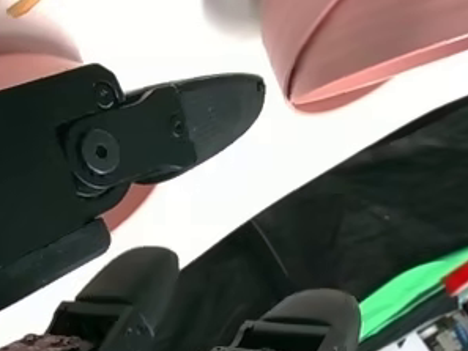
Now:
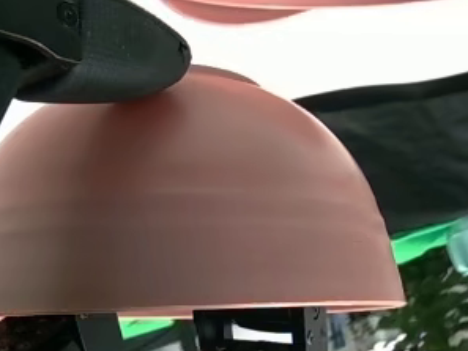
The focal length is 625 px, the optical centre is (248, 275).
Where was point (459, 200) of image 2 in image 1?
out of view
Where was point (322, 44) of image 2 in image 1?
[395, 87]
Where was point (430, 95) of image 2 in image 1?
out of view
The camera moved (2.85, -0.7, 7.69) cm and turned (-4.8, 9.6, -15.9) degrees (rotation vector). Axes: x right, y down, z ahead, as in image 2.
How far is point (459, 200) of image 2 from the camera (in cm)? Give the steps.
Match in image 1: out of view, so can't triangulate
Depth ≈ 102.5 cm
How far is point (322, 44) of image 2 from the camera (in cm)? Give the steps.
Match in image 1: (395, 87)
Lens distortion: small
Corrected for the turn = (395, 87) rotated by (4.8, -9.6, 15.9) degrees = (344, 69)
Disparity in y = 69 − 44 = 25 px
Pixels from centre = 69 − 275 = -206 px
Depth = (focal length × move down − pixels from centre × move ahead) / disparity = (625 × (-0.7) − (-206) × 7.69) / 25 = (-437.5 − (-1584.14)) / 25 = 1146.64 / 25 = 45.9 cm
